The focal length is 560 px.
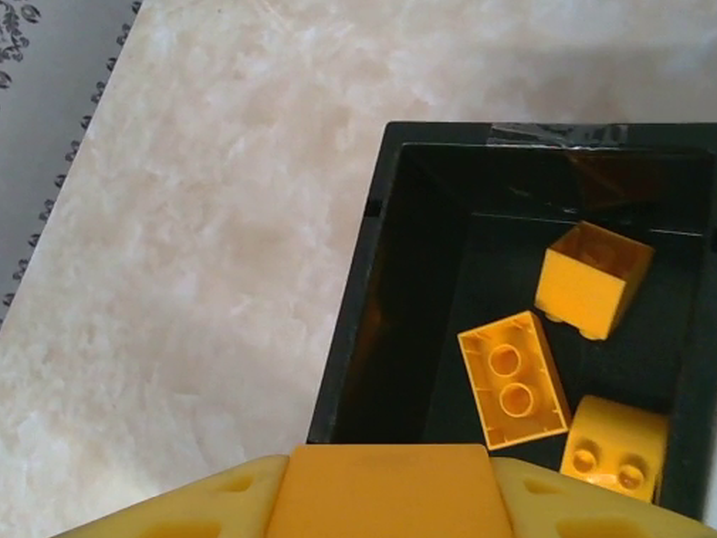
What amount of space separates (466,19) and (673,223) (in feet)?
0.52

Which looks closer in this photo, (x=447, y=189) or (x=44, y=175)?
(x=447, y=189)

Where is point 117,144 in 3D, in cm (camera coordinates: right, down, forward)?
(-18.5, -9.6, 43.5)

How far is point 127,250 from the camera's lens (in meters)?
0.40

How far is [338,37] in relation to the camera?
0.34 meters

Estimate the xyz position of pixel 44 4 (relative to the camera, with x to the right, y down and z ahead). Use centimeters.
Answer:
(-26.2, -22.1, 47.6)

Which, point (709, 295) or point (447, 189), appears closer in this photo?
point (709, 295)

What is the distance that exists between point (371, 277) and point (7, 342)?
1.236 ft

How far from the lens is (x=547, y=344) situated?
226 mm

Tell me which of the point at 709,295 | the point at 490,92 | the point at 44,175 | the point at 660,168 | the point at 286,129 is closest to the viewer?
the point at 709,295

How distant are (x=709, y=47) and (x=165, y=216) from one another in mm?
326

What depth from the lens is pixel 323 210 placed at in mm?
318

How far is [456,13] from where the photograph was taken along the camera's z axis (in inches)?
11.93

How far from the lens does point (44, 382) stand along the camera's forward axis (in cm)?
41.1

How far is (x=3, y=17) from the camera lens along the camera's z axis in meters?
0.46

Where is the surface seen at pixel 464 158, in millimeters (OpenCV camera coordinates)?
(39, -40, 202)

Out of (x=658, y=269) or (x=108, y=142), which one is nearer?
(x=658, y=269)

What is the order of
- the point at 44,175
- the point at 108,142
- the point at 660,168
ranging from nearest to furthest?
the point at 660,168 < the point at 108,142 < the point at 44,175

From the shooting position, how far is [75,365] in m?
0.40

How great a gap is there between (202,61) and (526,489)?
39.9 centimetres

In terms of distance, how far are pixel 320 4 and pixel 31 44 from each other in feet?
0.91

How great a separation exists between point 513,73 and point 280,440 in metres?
0.22

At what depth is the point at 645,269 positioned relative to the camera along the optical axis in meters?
0.22
